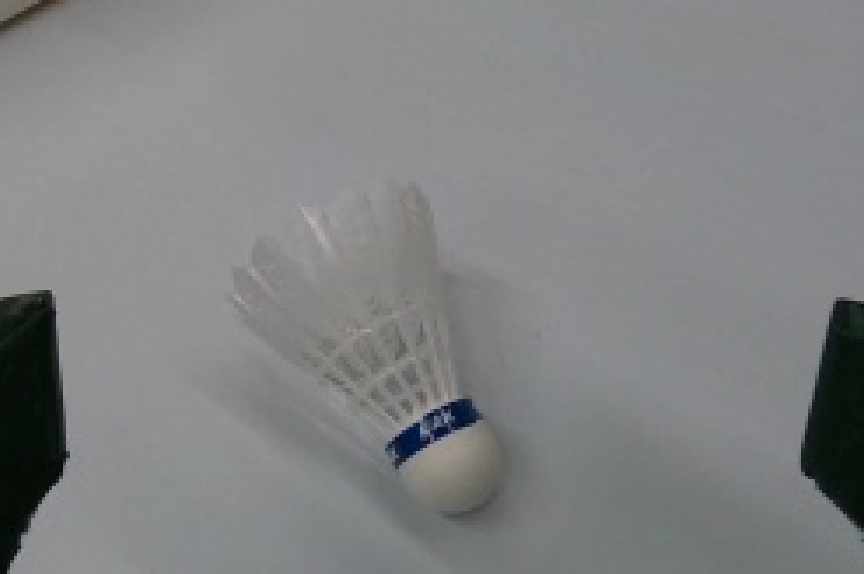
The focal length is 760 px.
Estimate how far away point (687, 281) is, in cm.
22.7
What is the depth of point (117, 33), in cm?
36.9
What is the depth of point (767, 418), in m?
0.195
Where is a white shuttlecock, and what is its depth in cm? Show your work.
Location: (376, 327)
Edge pixels: (318, 209), (400, 484)
Apparent size = √((400 − 318)² + (484 − 209)²) = 287 px
True size ≈ 7.1 cm
Distance = focal length × true size ÷ apparent size = 760 × 7.1 ÷ 287 = 18.8 cm
